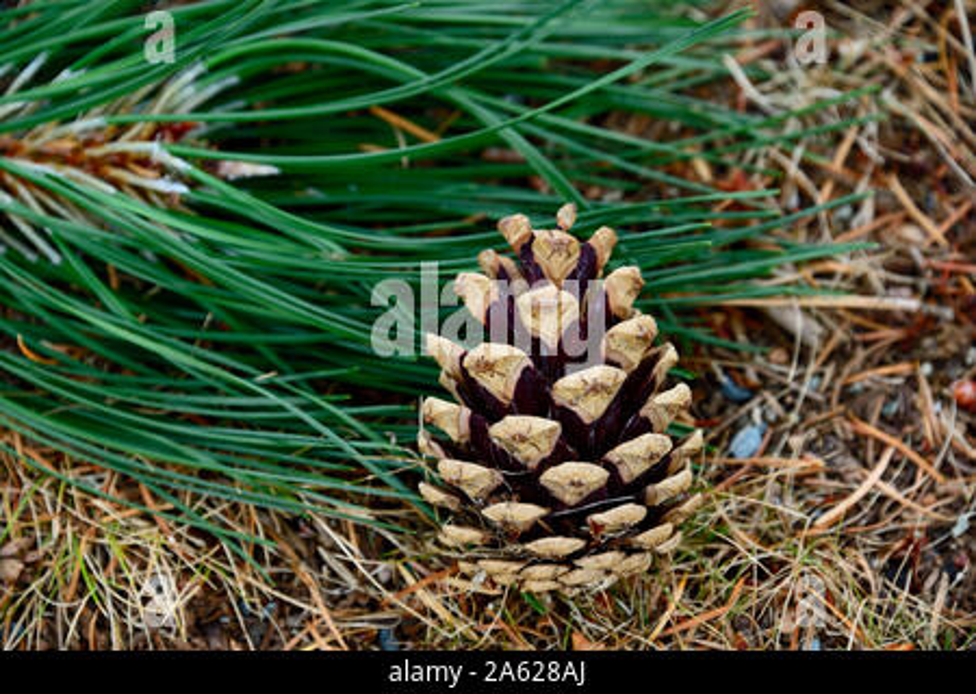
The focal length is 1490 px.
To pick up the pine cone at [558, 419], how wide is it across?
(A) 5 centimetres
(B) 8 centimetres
(A)
